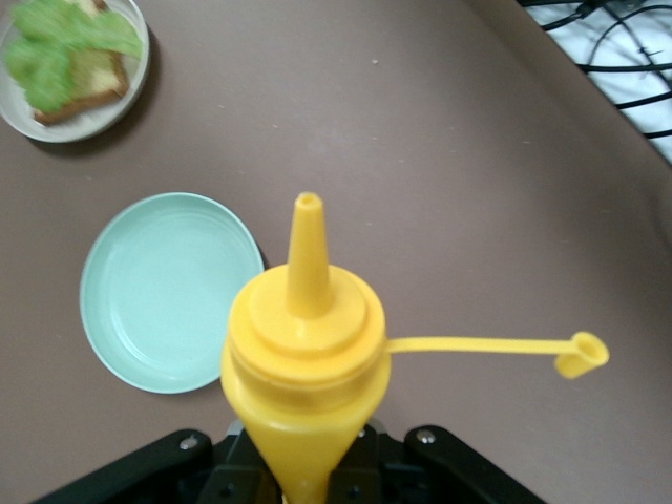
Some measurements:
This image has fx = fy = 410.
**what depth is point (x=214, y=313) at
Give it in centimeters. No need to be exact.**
Looks like 41 centimeters.

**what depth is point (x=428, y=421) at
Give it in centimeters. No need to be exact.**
Looks like 37 centimeters.

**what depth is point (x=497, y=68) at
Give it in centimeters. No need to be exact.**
Looks like 41 centimeters.

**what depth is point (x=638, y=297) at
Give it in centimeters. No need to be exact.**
Looks like 36 centimeters.

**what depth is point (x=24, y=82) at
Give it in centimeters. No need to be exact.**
Looks like 46 centimeters.

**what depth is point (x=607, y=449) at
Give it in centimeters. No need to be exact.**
Looks like 35 centimeters.

